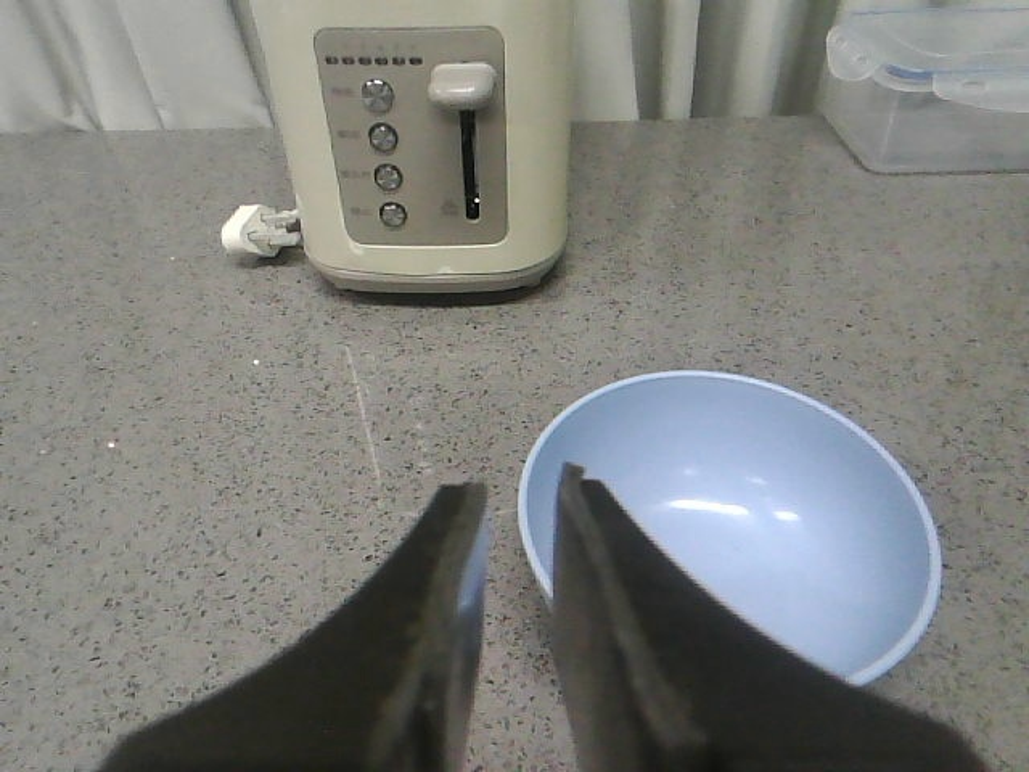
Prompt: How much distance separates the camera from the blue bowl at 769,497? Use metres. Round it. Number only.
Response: 0.32

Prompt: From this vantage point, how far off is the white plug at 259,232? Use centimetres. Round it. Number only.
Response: 46

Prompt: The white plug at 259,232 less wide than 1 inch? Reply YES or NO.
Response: NO

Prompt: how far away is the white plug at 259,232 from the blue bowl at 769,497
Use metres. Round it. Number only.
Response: 0.32

